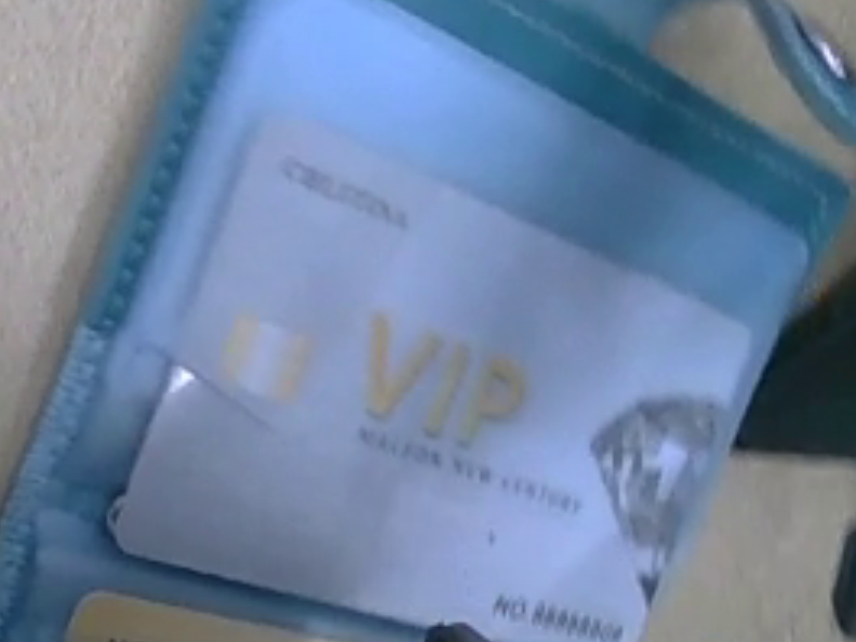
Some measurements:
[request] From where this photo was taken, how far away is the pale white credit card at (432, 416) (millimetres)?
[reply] 161 mm
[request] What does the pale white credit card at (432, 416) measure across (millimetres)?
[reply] 53 mm
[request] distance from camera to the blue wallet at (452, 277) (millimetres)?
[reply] 158 mm
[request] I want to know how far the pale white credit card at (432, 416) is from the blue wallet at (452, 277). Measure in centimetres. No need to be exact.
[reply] 2 cm
